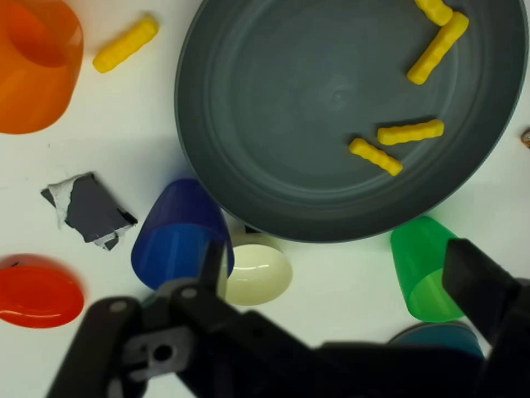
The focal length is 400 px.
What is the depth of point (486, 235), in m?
0.425
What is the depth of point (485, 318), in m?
0.130
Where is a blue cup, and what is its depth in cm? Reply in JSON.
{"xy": [183, 224], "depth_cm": 28.9}
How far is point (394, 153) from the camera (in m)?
0.352
